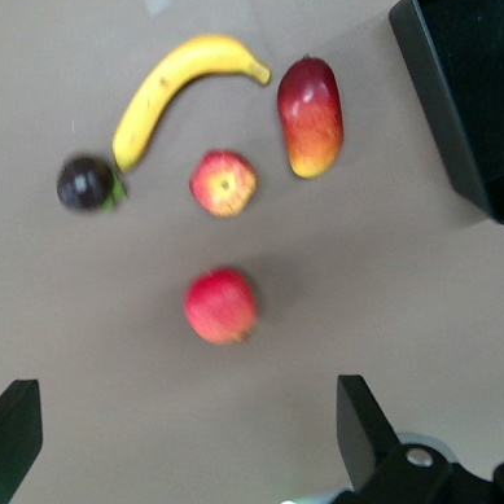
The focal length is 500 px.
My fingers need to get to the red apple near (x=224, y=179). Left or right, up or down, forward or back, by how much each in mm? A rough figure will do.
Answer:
Right: 10 millimetres, up: 51 millimetres and forward: 351 millimetres
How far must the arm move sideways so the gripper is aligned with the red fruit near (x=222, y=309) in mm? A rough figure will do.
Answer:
Right: 7 millimetres
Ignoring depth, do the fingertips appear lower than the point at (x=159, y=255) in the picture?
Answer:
Yes
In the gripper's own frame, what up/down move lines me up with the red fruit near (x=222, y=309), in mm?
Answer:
Down: 85 millimetres
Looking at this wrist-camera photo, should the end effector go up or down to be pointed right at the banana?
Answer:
Up
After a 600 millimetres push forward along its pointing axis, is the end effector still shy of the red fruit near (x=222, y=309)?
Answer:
No
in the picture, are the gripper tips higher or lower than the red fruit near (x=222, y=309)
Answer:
Lower
